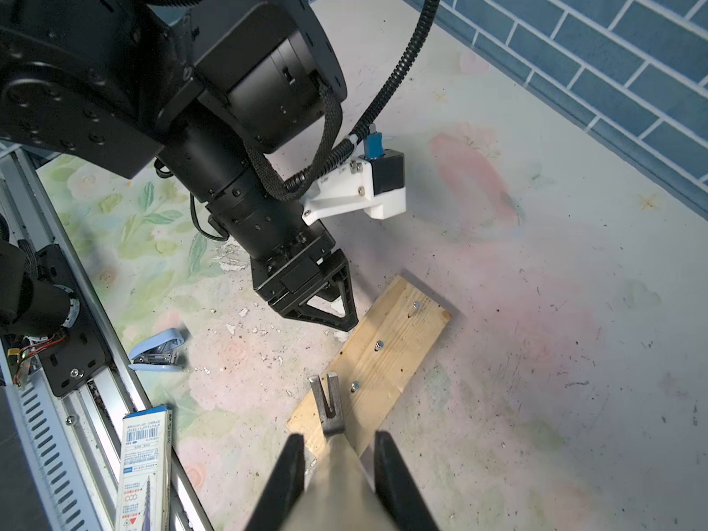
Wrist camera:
Which is closer to the camera if you compare the spot at pixel (313,110) and the spot at pixel (279,498)? Format: JSON Answer: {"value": "spot at pixel (279,498)"}
Can you tell if the spot at pixel (85,454) is closer to the camera than the spot at pixel (36,63)? Format: JSON Answer: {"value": false}
Estimate the camera's range to the spot at pixel (292,227). In centimeters, please. Format: JSON Answer: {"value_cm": 22.7}
What distance is there between the spot at pixel (313,110) and the spot at pixel (36,63) (centimeters)? Format: JSON Answer: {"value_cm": 12.2}
Depth to the spot at pixel (319,166), please. In centimeters, please. Format: JSON Answer: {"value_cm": 18.4}
